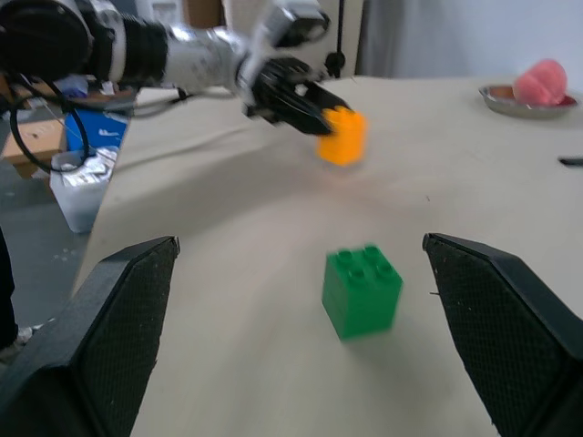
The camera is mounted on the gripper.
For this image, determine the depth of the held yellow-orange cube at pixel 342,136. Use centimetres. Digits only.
33.1
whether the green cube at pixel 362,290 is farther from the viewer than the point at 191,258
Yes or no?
No.
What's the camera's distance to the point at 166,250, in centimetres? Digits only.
9.2
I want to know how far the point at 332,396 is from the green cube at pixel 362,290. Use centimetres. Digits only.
5.3
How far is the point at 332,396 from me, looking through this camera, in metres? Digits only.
0.173
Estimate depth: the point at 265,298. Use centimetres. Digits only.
22.7
